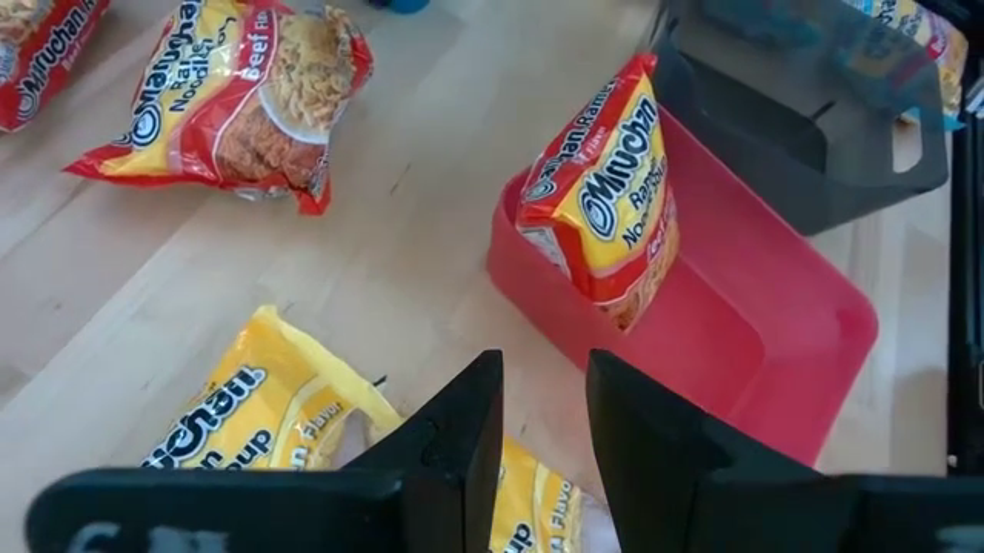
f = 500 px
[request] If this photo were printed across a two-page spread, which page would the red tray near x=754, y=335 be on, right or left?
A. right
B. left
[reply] A. right
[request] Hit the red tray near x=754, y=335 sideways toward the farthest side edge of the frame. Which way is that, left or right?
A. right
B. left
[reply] B. left
